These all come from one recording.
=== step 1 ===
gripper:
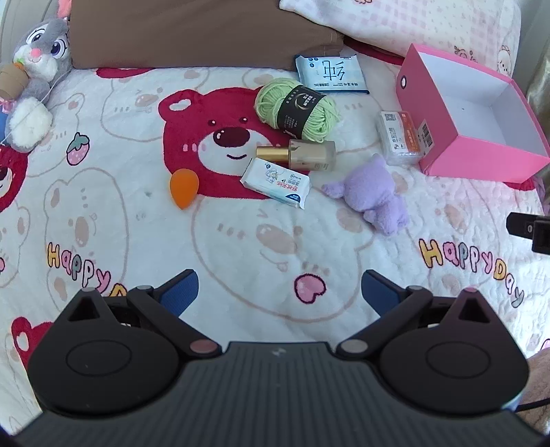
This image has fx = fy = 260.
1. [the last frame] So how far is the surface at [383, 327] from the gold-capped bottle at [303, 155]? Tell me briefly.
Just about 11.6 inches.
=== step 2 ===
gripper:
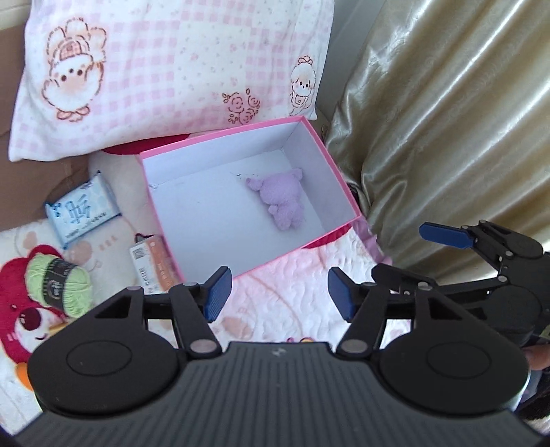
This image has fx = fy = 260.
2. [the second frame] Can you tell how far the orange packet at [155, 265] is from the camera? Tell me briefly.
13.4 inches.
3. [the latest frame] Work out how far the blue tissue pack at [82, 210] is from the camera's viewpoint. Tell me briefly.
The camera is 12.8 inches from the blue tissue pack at [82, 210].
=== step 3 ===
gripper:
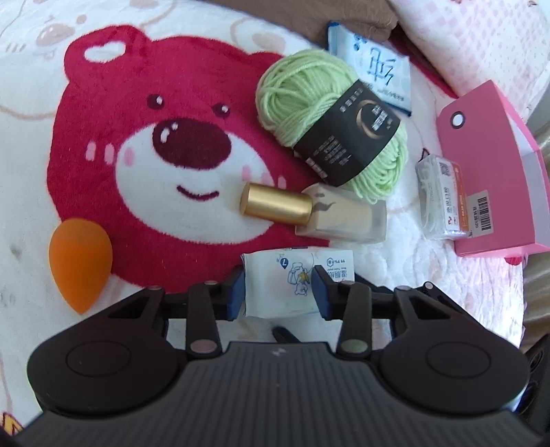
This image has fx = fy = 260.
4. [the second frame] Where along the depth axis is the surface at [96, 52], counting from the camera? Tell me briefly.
Roughly 9.0 inches.
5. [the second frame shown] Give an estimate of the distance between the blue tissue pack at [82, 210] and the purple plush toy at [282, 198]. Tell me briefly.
~13.6 inches
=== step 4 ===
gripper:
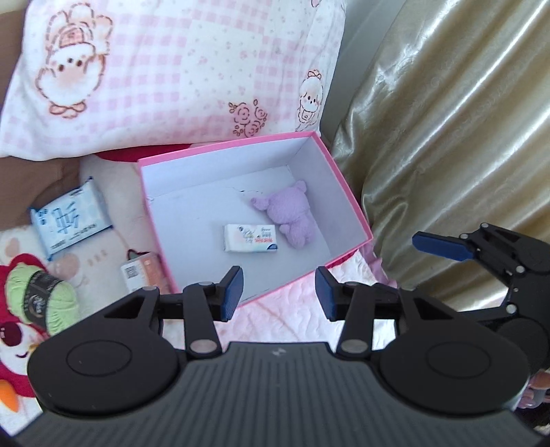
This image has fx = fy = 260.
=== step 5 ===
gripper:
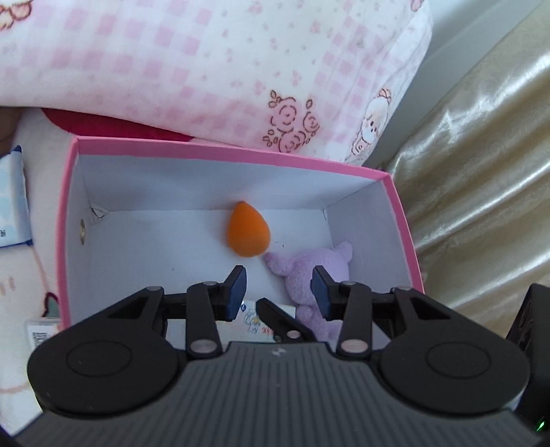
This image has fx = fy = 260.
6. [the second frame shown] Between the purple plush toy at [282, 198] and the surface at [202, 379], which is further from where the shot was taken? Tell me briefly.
It would be the purple plush toy at [282, 198].
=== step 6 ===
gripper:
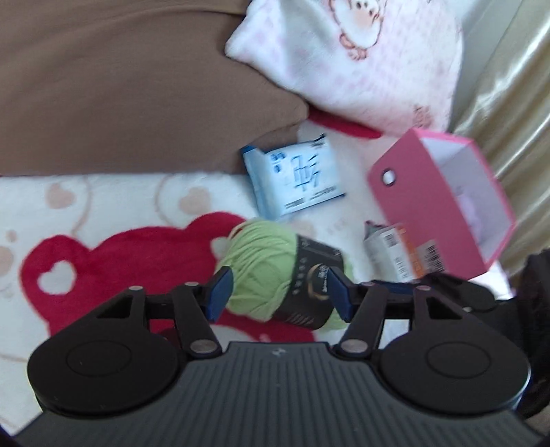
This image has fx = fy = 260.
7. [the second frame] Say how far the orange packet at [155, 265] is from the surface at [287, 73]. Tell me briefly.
roughly 17.4 inches
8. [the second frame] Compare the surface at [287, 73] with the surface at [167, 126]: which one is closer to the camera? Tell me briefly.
The surface at [167, 126] is closer to the camera.
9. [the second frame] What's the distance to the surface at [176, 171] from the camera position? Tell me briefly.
15.9 inches from the camera.
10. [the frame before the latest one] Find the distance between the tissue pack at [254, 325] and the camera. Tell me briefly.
That's 8.3 inches.
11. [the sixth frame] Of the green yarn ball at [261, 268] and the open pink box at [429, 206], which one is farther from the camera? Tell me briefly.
The open pink box is further.
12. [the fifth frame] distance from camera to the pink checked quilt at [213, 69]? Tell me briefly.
About 8.0 inches.
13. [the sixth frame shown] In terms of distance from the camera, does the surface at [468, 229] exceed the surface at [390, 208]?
nope
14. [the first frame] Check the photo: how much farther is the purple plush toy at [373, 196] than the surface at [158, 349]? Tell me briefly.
It's 9.9 inches deeper.
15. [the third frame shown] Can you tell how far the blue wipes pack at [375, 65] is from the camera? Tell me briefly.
The depth is 9.0 inches.
